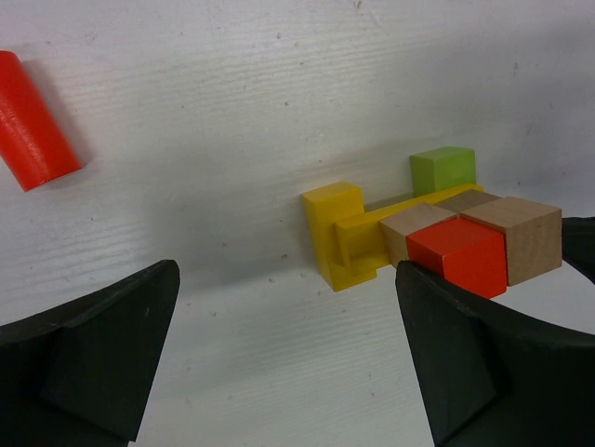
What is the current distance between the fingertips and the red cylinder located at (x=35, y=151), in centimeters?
Approximately 11.4cm.
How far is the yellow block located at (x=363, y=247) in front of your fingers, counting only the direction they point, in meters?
Approximately 0.026m.
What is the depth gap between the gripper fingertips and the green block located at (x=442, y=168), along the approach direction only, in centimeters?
Approximately 6.6cm.
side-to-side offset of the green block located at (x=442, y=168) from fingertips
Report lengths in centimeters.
Right by 8.1cm.
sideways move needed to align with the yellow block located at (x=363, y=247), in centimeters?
Right by 3.7cm.
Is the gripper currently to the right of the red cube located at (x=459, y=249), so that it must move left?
No.
